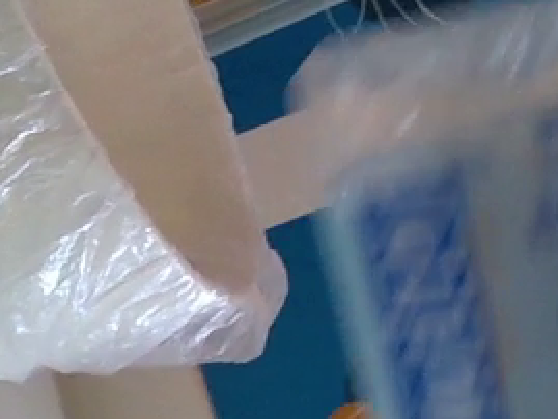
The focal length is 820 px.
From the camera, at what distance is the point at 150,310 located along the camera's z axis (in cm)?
24.2

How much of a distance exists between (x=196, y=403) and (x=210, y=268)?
508 millimetres

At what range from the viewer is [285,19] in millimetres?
897

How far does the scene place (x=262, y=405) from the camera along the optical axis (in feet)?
2.641

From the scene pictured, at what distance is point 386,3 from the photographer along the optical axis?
88.3 cm

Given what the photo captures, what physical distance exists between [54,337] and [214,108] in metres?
0.206

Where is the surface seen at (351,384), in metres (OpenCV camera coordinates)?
(0.072, 0.173, 0.795)

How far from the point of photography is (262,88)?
2.931 ft

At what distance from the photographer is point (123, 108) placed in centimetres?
41.9

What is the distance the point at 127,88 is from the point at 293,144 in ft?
1.509

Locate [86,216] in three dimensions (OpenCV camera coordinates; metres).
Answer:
(-0.047, 0.002, 0.202)

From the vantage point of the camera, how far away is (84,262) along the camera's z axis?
21.1cm

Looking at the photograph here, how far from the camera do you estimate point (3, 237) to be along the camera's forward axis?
19.9 centimetres

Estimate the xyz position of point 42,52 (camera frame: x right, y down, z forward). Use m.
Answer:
(-0.052, -0.034, 0.183)

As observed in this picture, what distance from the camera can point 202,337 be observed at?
27.3 centimetres

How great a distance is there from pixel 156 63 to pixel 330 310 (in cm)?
44.8
